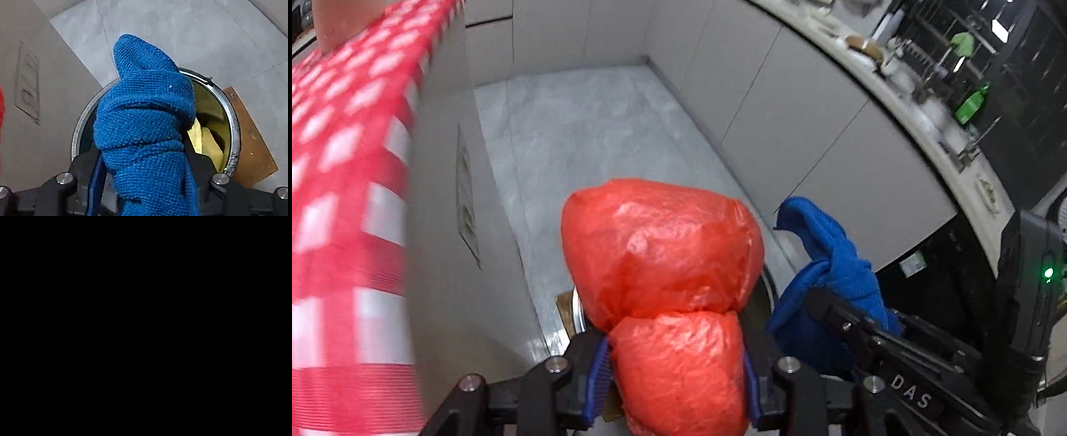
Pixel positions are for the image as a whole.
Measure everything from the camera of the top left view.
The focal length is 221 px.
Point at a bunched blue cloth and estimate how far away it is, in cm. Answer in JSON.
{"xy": [146, 130], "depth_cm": 9.2}
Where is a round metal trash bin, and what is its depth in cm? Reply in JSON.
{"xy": [233, 130], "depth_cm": 26.1}
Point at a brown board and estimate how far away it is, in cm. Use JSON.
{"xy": [253, 141], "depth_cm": 46.0}
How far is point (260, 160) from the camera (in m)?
0.428
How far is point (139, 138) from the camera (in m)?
0.090
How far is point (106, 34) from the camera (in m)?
1.486
